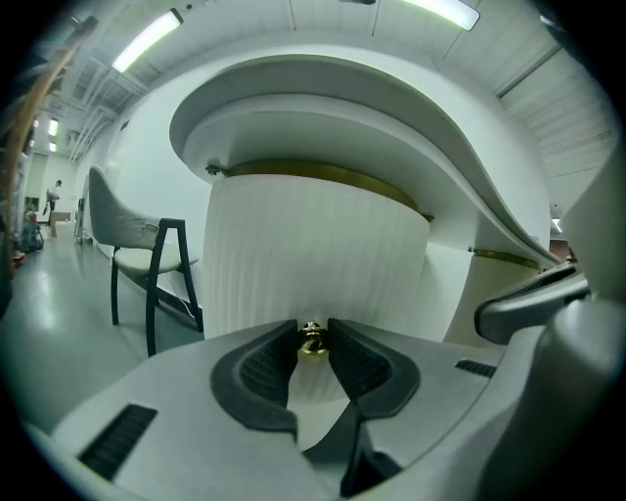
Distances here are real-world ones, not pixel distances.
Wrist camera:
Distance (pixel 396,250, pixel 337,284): 59 mm
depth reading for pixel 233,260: 114 mm
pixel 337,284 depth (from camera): 111 mm
